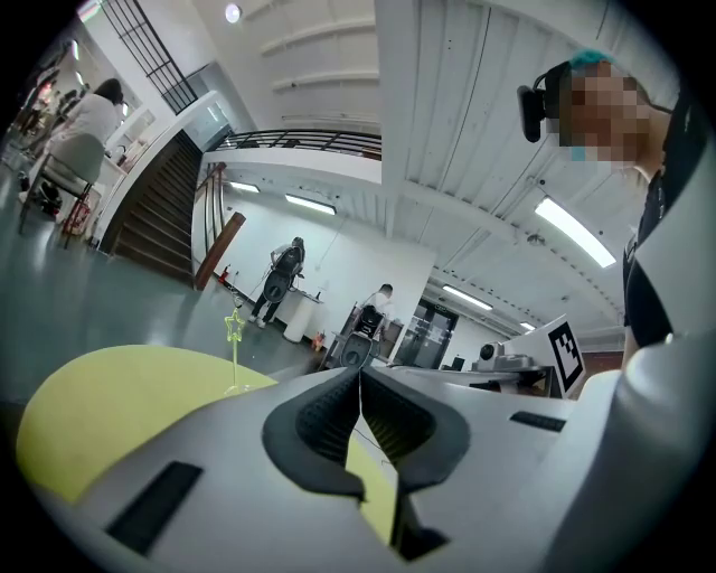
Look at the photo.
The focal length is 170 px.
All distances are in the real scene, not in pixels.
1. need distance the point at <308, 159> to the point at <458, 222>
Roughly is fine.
approximately 2.4 meters
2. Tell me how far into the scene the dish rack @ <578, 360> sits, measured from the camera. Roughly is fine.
I can't find the dish rack in this picture.
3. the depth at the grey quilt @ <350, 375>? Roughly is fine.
I don't see the grey quilt anywhere in the frame.
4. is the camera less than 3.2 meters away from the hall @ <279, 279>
yes
